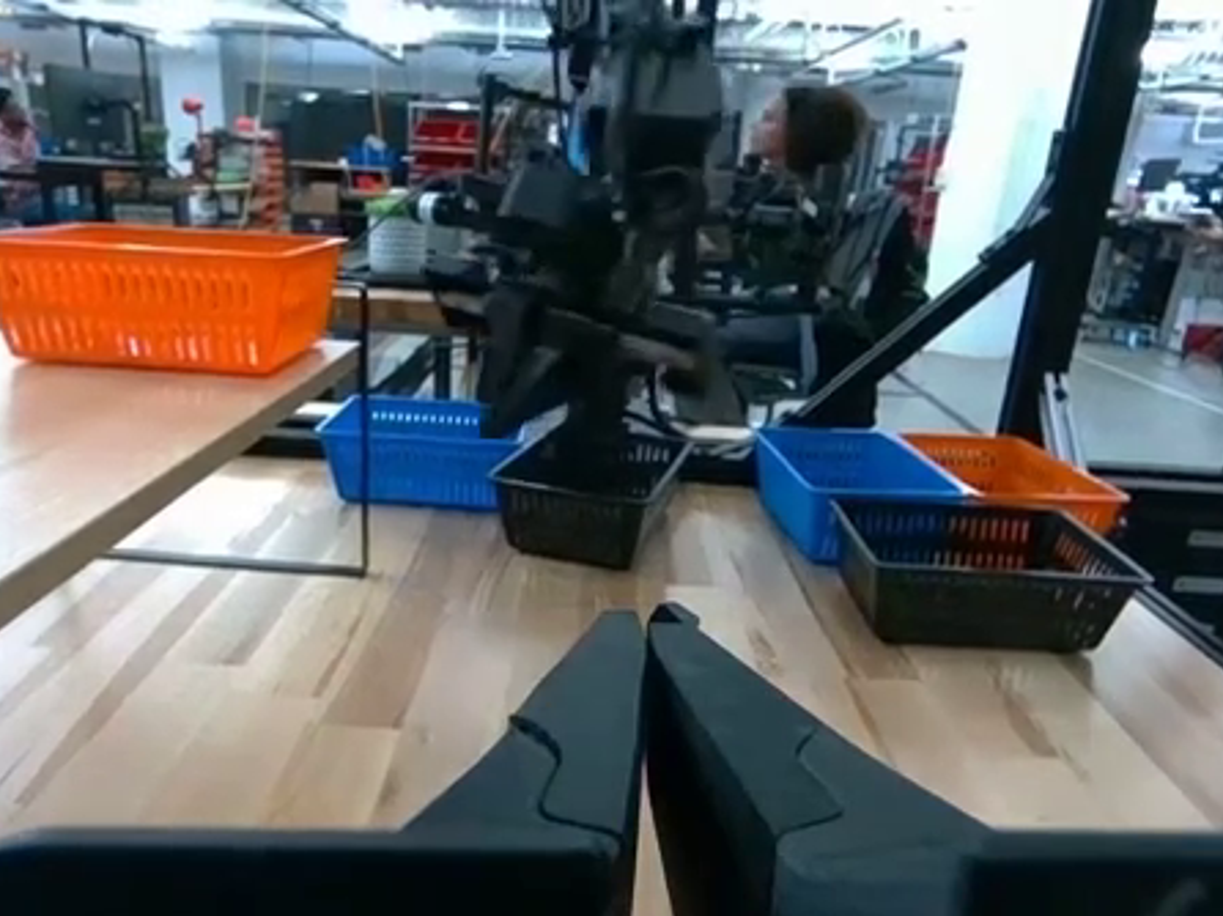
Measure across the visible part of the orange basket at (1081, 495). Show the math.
Actual size ≈ 16.5 cm
Edges: (915, 446), (1126, 504)
Apparent size = √((1126 - 915)² + (504 - 446)²) = 219 px
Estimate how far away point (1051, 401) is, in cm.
70.6
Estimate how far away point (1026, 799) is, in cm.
38.0
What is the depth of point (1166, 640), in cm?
52.2
